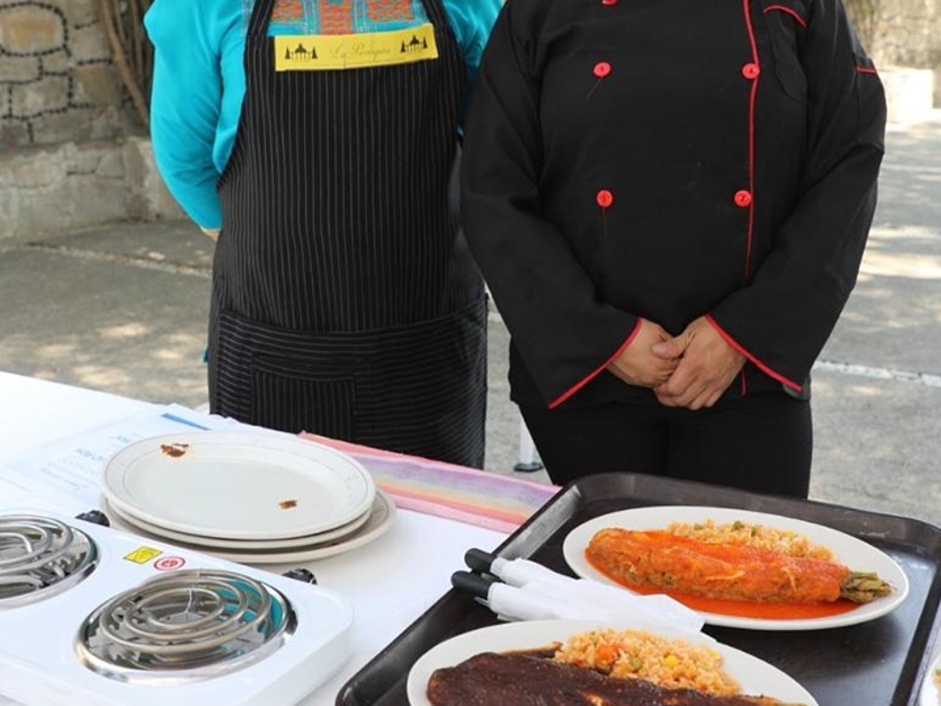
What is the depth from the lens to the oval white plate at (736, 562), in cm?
129.3
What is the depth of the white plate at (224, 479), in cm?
143.8
